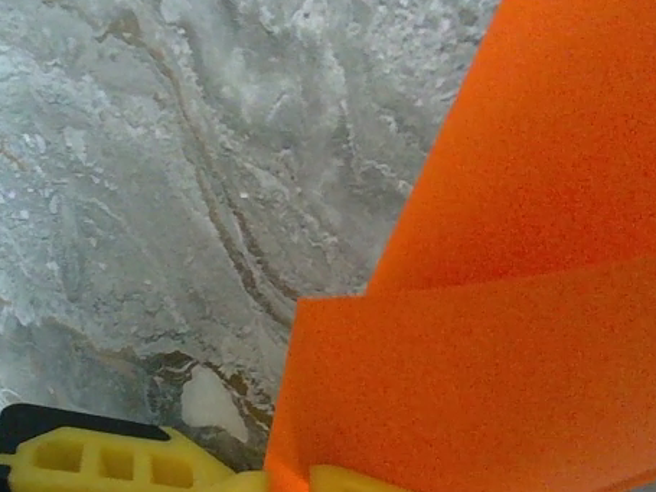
Quick one: depth of the surface at column 238, row 326?
=> roughly 5.0 in
Say the depth of the surface at column 463, row 488.
=> roughly 3.0 in
Check if the surface at column 28, row 100 is closer to camera than the surface at column 304, row 198.
=> nope
Camera distance of the surface at column 64, row 196?
=> roughly 5.9 in
distance camera the surface at column 264, row 306
=> roughly 4.8 in
